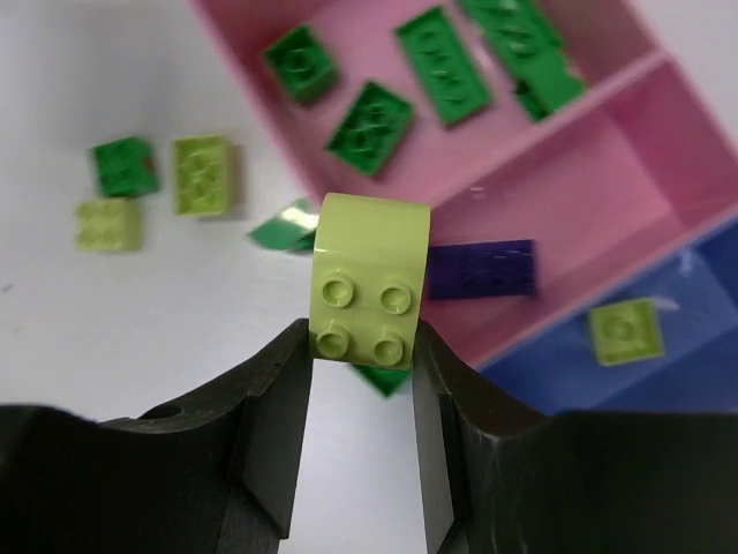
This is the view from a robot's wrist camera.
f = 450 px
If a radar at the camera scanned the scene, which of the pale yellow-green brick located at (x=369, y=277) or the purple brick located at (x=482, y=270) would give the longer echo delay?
The purple brick.
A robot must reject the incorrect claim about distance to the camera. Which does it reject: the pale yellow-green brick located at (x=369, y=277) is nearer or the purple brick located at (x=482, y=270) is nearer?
The purple brick is nearer.
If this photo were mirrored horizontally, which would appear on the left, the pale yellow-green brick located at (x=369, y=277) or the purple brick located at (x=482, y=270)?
The purple brick.
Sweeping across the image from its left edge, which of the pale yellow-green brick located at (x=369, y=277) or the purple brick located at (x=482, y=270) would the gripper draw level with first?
The pale yellow-green brick.
